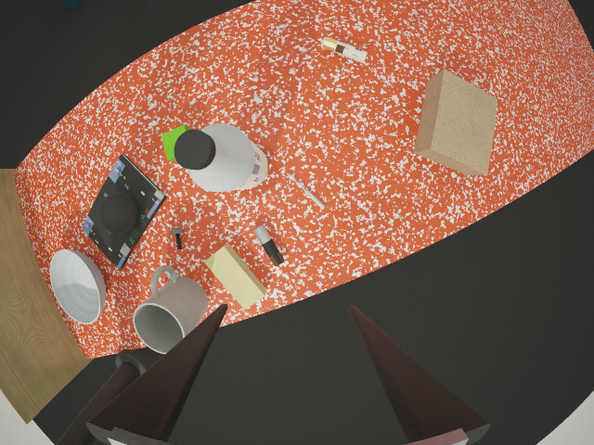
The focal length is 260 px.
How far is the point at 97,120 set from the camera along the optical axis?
377 millimetres

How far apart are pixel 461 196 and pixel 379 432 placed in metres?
1.818

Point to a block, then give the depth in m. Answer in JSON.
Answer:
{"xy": [236, 276], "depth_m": 0.393}

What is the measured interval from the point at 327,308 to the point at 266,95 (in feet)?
3.455

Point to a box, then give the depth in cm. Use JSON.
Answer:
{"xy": [457, 124], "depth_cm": 32.4}

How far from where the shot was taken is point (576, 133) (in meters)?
0.375

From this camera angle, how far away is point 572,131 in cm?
37.5

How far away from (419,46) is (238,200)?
41.7 centimetres

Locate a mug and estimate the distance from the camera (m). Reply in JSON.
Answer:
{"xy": [177, 302], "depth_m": 0.339}

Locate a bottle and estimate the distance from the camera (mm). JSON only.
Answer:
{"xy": [226, 158], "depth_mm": 213}

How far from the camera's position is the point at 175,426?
4.492 feet

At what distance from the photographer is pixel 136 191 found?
38.6 centimetres

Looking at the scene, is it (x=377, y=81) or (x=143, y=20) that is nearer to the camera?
(x=377, y=81)

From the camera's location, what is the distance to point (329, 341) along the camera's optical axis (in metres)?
1.243

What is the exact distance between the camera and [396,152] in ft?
1.282

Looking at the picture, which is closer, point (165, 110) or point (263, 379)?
point (165, 110)

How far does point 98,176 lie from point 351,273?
0.490 metres

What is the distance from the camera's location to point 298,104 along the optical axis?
1.246ft

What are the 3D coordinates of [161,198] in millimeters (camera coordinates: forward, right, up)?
(388, -218, 38)

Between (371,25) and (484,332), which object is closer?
(371,25)

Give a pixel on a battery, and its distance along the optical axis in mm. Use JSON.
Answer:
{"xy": [268, 245], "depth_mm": 393}

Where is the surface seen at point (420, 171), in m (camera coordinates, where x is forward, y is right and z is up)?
(0.395, 0.203, 0.083)

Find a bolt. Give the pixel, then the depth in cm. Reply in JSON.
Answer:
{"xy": [177, 235], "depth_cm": 39.7}
